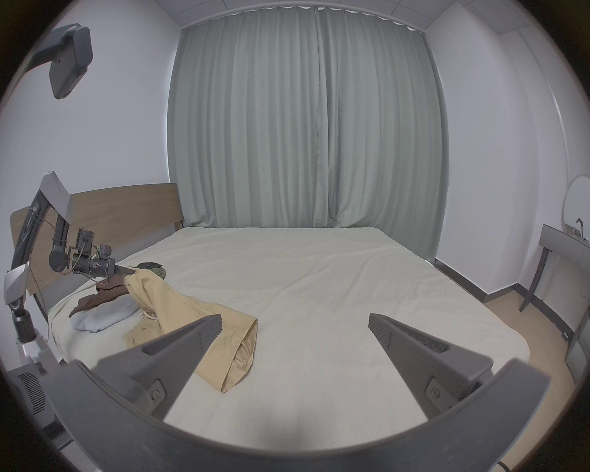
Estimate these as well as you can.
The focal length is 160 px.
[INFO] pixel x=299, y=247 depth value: 100.5 centimeters
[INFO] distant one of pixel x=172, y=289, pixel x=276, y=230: pixel x=276, y=230
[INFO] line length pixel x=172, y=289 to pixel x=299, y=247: 73.5 centimeters
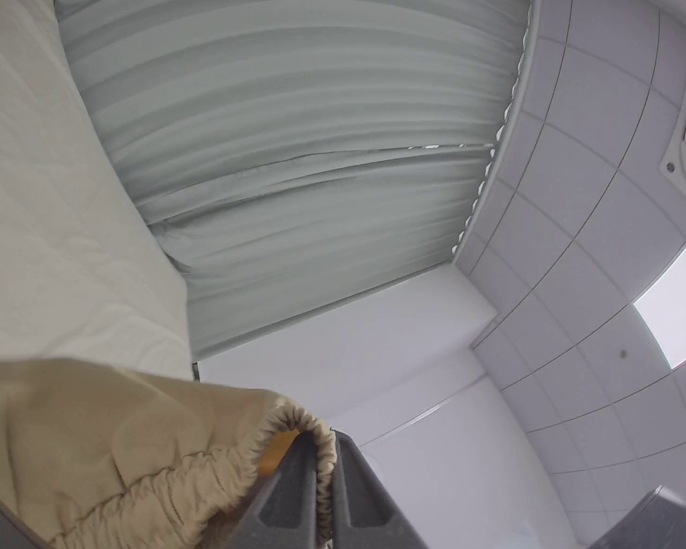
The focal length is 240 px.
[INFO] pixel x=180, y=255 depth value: 122.2 centimeters
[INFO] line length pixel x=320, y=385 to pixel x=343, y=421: 65.2 centimeters
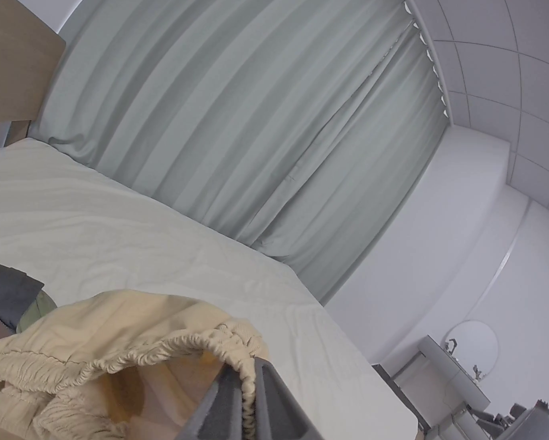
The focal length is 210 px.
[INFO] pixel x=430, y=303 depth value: 169.2 centimeters
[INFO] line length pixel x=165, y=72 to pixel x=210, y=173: 58.6 centimeters
